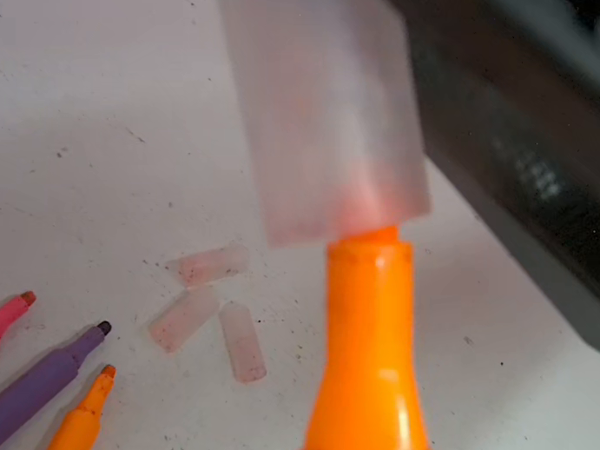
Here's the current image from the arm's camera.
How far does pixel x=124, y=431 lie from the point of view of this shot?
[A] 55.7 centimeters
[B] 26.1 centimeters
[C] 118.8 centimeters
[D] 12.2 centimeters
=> [B]
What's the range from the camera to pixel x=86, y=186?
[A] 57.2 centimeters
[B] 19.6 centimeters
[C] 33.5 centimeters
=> [C]
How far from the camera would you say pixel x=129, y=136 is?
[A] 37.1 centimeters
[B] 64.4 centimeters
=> [A]
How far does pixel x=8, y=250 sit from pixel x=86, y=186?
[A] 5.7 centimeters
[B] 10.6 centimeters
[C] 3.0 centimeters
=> [A]
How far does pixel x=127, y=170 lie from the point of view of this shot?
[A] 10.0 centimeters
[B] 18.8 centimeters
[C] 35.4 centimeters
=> [C]
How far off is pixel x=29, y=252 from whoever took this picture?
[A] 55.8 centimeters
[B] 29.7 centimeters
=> [B]
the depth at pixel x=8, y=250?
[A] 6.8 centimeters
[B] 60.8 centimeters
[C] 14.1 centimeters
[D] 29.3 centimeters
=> [D]
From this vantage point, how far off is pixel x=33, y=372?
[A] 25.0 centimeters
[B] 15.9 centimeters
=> [A]
